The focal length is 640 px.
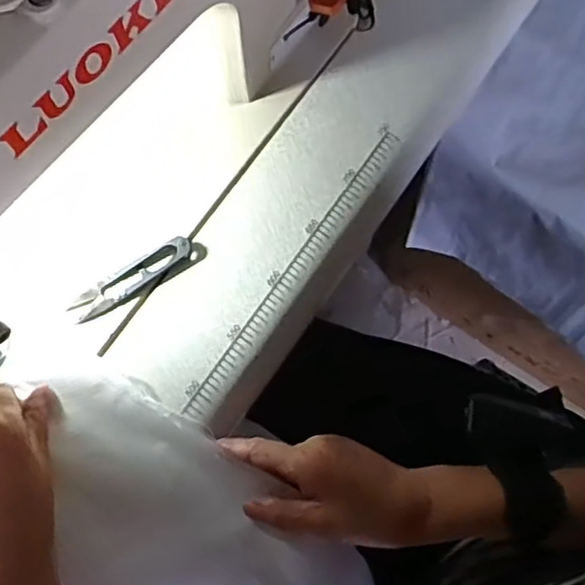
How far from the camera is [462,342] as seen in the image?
127.4 centimetres

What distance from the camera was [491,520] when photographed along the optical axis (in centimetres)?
42.6

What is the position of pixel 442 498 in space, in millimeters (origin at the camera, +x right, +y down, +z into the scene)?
(100, 137, 429)

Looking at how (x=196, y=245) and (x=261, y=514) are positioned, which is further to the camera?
(x=196, y=245)

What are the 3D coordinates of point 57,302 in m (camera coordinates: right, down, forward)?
(-0.173, 0.007, 0.469)

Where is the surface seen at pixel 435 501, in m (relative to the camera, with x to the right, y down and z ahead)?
(0.095, 0.139, 0.427)

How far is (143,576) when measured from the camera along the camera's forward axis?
42.8 centimetres

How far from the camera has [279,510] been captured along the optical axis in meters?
0.433

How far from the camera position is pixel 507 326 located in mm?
1163

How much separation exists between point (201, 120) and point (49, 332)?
0.204 m

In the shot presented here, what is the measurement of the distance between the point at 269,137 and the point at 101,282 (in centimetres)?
17.3

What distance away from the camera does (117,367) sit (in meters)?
0.461

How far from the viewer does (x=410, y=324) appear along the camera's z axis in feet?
4.250

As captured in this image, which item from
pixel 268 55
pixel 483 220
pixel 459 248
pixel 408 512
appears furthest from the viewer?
pixel 459 248

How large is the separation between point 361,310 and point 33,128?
40.64 inches

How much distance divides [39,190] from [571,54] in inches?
25.09

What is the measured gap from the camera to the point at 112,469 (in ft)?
1.443

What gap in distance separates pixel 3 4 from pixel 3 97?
40 mm

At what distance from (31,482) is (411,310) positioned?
3.258 ft

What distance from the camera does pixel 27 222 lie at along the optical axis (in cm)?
47.6

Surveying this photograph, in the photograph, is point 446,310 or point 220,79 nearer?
point 220,79

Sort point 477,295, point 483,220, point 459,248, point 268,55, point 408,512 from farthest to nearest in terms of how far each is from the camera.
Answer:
point 477,295
point 459,248
point 483,220
point 268,55
point 408,512

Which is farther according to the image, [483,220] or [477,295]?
[477,295]
